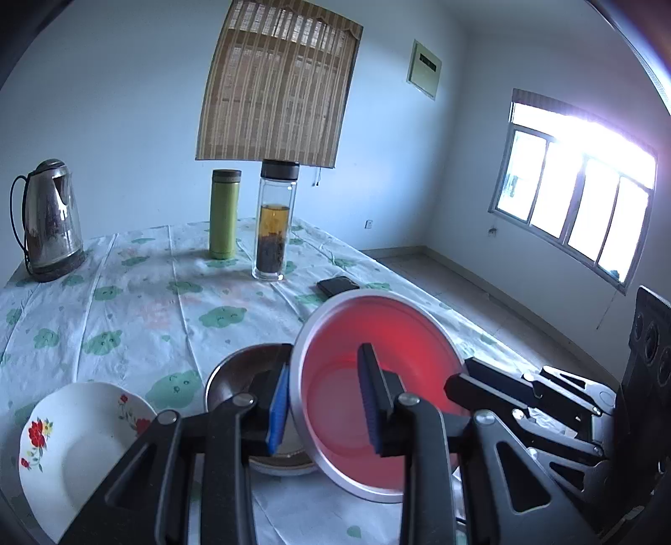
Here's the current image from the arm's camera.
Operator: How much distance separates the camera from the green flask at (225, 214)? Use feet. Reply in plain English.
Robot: The depth at the green flask at (225, 214) is 1.5 feet.
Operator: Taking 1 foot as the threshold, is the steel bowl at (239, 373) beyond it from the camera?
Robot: no
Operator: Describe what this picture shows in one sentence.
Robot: Black robotic gripper jaws are at a red bowl-like container with a pale rim, above a table with a leaf-and-cartoon-patterned cloth that holds a metal kettle, two bottles, a metal bowl and a floral plate, in a room with bright windows.
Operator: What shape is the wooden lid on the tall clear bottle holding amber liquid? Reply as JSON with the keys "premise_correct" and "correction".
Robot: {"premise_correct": false, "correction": "The lid on the clear bottle is black and does not look wooden."}
